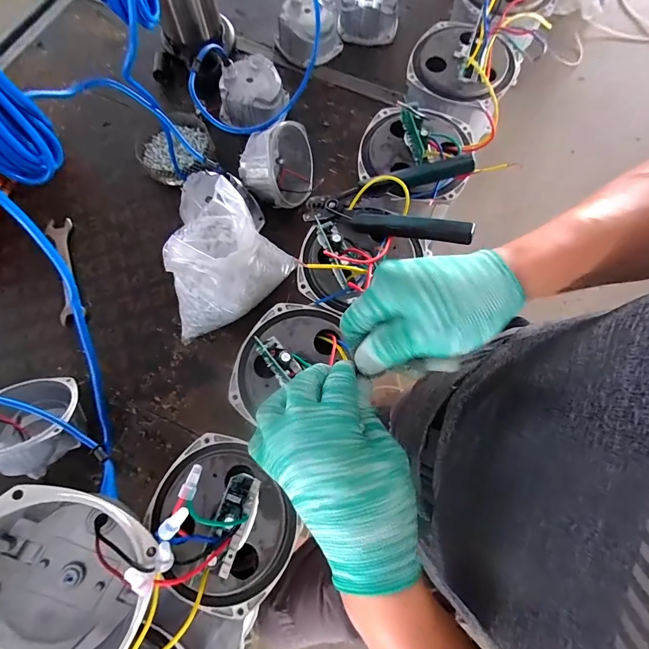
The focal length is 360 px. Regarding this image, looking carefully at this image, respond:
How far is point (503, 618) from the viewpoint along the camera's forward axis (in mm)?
211

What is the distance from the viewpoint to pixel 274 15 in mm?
839

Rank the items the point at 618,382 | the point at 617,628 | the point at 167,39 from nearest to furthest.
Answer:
the point at 617,628
the point at 618,382
the point at 167,39

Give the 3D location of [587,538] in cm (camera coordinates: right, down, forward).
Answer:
(13.4, 10.9, 18.2)

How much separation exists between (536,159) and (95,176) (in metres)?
1.849

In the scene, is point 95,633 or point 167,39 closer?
point 95,633

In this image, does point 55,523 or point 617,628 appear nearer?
point 617,628

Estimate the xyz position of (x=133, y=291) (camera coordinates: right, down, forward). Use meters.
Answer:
(-0.339, -0.059, 0.633)

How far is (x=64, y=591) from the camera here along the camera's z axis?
293 mm

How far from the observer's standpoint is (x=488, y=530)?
24.8 cm

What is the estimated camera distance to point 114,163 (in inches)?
28.72

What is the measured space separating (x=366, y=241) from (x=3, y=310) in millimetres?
700

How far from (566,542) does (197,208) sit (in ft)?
1.990

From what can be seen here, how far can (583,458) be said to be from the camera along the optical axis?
0.203 metres

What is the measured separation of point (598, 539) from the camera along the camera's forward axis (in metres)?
0.177

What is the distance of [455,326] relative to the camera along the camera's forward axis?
0.232 meters

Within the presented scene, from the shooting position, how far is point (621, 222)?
251 millimetres

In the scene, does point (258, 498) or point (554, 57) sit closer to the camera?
point (258, 498)

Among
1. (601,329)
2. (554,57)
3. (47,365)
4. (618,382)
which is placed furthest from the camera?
(554,57)

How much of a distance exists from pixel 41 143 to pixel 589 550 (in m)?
0.535

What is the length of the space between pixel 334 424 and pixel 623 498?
0.153m

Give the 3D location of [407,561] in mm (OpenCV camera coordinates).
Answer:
(52, 148, 223)

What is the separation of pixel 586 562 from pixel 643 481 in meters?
0.049
